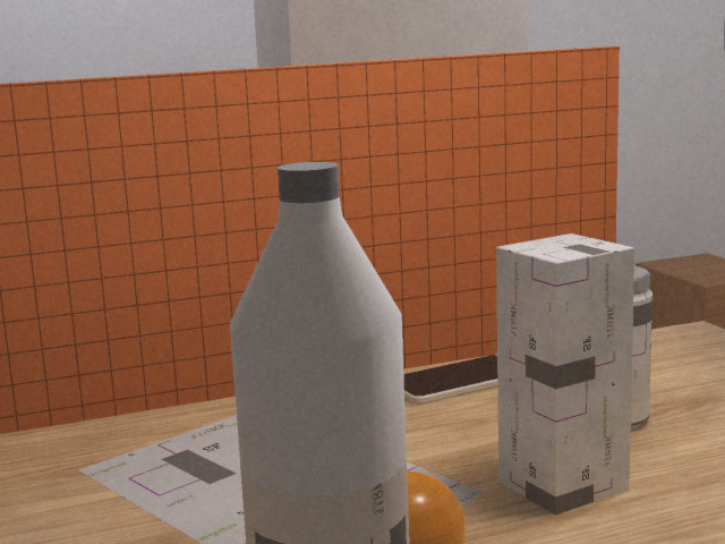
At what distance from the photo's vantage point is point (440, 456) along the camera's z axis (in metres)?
0.916

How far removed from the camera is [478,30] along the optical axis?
2111 millimetres

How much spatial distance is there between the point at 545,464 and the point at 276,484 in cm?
35.0

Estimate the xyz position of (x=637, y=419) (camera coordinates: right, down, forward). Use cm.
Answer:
(25.3, 13.6, 95.1)

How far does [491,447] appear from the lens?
93.1cm

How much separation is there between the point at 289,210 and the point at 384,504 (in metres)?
0.156

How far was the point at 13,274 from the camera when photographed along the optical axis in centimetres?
117.9

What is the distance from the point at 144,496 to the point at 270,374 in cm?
41.4

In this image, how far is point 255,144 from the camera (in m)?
1.247

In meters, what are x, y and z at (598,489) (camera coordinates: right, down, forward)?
(0.187, 0.172, 0.819)

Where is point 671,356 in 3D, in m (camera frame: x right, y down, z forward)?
(0.344, 0.094, 1.153)

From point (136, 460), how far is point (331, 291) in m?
0.506

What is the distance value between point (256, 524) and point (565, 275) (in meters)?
0.336

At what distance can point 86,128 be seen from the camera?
1174 millimetres

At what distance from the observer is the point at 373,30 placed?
2.033 meters

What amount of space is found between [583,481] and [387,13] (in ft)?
4.616

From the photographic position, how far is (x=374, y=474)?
0.509 meters

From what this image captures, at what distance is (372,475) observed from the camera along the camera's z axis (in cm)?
50.9
